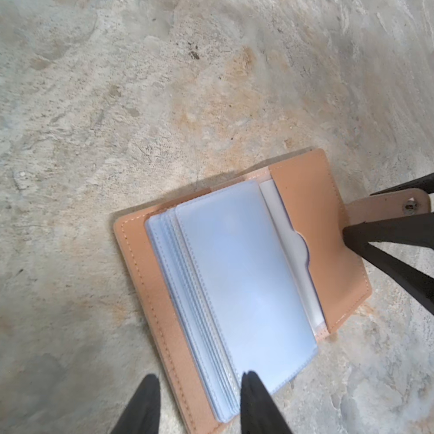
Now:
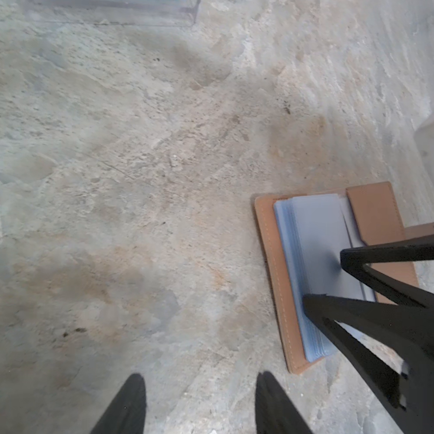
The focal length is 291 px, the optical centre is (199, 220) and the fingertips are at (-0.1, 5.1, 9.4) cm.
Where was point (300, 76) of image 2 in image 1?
[208, 0]
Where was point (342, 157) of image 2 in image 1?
[284, 94]
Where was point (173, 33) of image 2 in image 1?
out of view
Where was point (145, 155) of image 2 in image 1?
out of view
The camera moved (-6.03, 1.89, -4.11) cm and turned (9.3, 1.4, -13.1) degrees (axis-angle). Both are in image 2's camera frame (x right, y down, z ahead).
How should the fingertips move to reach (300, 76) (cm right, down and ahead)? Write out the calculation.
Same point in image 1: (208, 0)
Lens distortion: small
Corrected for the turn = (208, 0) rotated by (-9.3, -1.4, 13.1) degrees = (240, 73)
Shift in x = 240 − 300 = -60 px
Pixels from centre = 240 − 199 = 41 px
Depth = (focal length × move right − pixels from centre × move ahead) / shift = (291 × (-6.03) − 41 × (-4.11)) / (-60) = (-1754.73 − (-168.51)) / (-60) = -1586.22 / (-60) = 26.4 cm
Right of the camera ≈ 9.2 cm
Down from the camera ≈ -12.2 cm
Offset = (right, down, depth) − fingertips = (9.2, -12.2, 26.4) − (-0.1, 5.1, 9.4) = (9.3, -17.3, 17.0) cm
If I closed now, would that point be between the fingertips? no
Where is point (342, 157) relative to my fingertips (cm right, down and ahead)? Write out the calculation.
Same point in image 1: (284, 94)
Lens distortion: small
Corrected for the turn = (284, 94) rotated by (-9.3, -1.4, 13.1) degrees = (292, 167)
Shift in x = 292 − 342 = -50 px
Pixels from centre = 292 − 199 = 93 px
Depth = (focal length × move right − pixels from centre × move ahead) / shift = (291 × (-6.03) − 93 × (-4.11)) / (-50) = (-1754.73 − (-382.23)) / (-50) = -1372.5 / (-50) = 27.4 cm
Right of the camera ≈ 13.6 cm
Down from the camera ≈ -5.6 cm
Offset = (right, down, depth) − fingertips = (13.6, -5.6, 27.4) − (-0.1, 5.1, 9.4) = (13.7, -10.7, 18.0) cm
If I closed now, would that point be between the fingertips? no
